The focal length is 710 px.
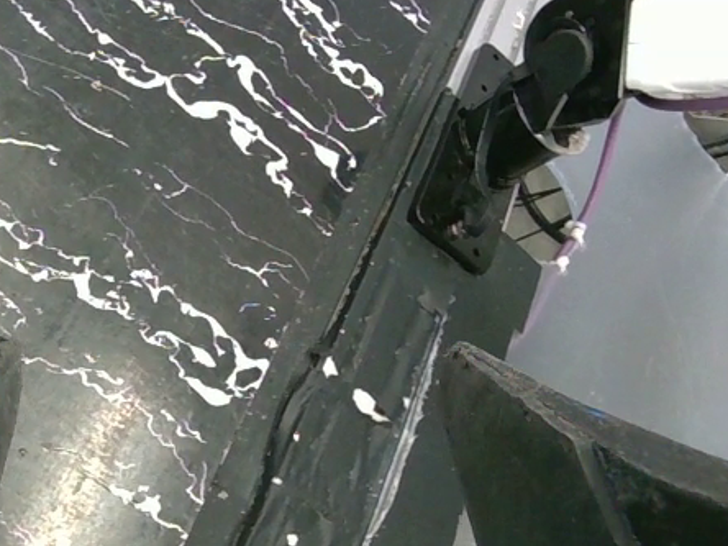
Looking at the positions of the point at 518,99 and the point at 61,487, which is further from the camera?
the point at 518,99

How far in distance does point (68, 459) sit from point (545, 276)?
0.374m

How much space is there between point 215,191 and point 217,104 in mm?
58

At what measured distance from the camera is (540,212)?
1.885 ft

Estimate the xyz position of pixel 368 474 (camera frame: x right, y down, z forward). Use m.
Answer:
(0.001, 0.113, 0.407)

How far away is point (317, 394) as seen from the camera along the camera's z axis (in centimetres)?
40.4

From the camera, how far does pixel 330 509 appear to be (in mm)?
386

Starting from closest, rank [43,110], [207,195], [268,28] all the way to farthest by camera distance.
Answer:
[43,110], [207,195], [268,28]

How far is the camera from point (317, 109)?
469 mm

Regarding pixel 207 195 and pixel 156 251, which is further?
pixel 207 195

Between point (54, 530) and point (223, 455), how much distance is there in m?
0.091

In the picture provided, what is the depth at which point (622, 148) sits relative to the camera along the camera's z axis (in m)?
0.679

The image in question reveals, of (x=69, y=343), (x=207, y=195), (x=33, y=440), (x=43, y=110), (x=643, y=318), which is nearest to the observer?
(x=33, y=440)

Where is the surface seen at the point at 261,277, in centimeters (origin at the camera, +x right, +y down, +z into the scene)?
(-5.9, 0.3, 40.2)

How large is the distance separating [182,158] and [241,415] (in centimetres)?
14.8

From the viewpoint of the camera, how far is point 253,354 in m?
0.382

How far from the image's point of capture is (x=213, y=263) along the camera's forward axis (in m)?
0.385

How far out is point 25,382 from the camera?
0.995ft

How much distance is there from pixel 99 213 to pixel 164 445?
123 mm

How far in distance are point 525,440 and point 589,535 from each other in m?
0.020

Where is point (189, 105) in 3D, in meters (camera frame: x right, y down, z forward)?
(-0.103, -0.099, 0.407)

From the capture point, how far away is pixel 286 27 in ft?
1.562

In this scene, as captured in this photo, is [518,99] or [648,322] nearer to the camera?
[518,99]
